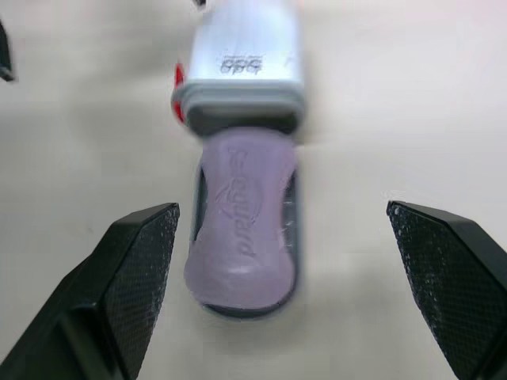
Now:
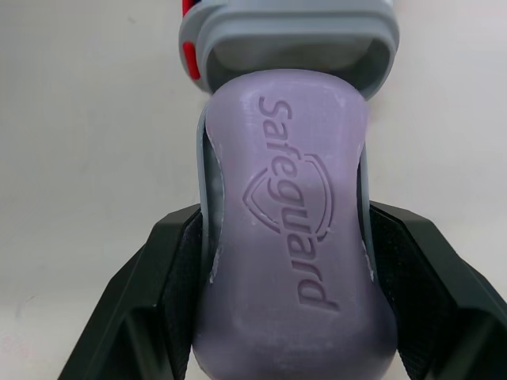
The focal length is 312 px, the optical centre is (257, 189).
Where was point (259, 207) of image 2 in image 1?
moved
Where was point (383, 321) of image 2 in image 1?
on the gripper
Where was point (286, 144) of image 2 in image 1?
moved
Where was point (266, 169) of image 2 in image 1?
moved
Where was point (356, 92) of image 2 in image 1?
moved
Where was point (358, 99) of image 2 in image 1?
moved
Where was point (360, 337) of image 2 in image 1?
moved
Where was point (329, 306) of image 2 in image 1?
moved
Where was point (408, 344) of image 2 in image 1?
on the gripper
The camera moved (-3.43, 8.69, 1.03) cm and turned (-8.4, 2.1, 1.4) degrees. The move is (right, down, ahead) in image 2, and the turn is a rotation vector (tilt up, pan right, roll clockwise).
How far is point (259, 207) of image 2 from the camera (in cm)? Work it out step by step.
Match in image 1: it moved, so can't triangulate
Depth by eye ≈ 7.3 cm
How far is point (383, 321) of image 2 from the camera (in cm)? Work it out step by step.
Match in image 1: it moves with the camera, so can't triangulate
Depth by eye ≈ 7.1 cm
